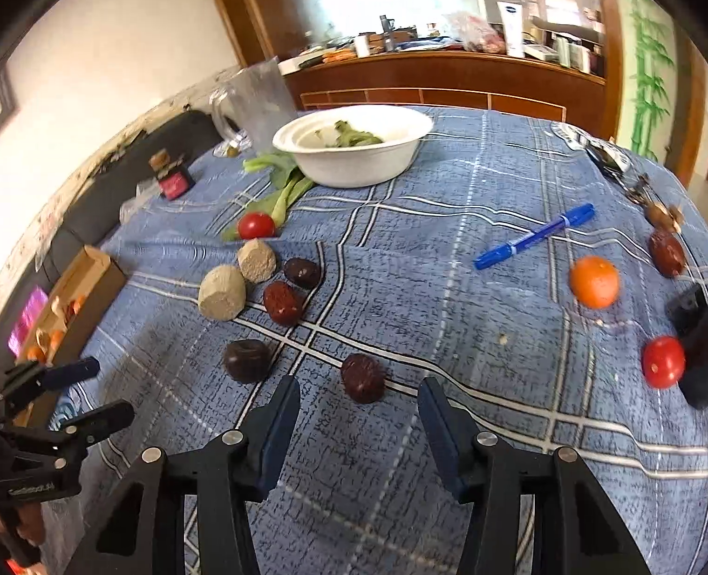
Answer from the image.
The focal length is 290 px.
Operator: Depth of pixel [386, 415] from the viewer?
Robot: 4.9 inches
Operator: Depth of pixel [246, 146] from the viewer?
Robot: 18.3 inches
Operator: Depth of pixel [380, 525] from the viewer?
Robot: 3.6 inches
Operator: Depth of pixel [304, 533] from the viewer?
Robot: 3.7 inches
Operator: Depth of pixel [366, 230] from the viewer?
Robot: 8.4 inches
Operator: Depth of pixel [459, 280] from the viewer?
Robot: 5.7 inches
